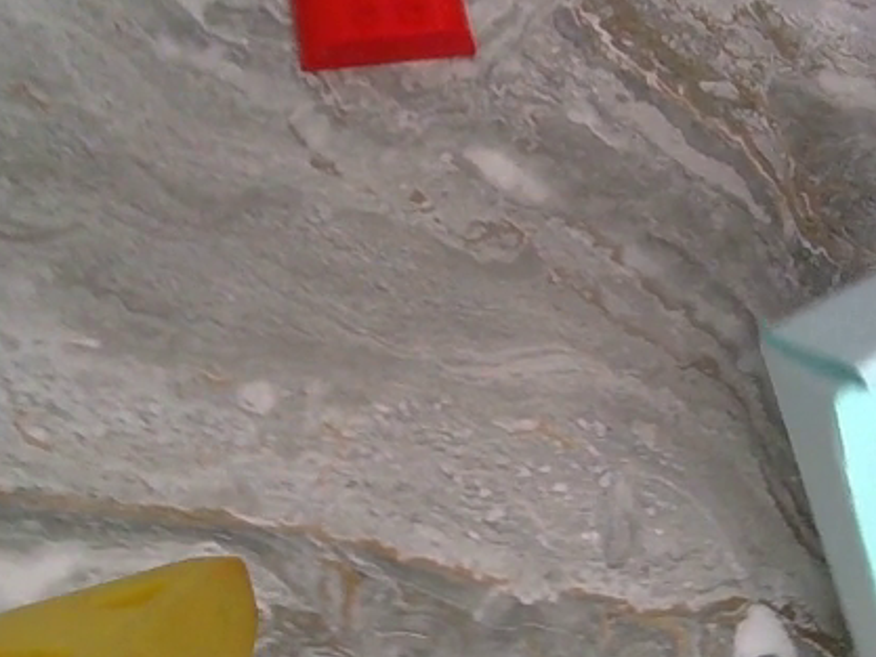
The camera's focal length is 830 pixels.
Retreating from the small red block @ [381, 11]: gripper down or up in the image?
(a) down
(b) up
(a) down
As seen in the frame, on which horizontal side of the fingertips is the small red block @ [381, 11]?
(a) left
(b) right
(a) left
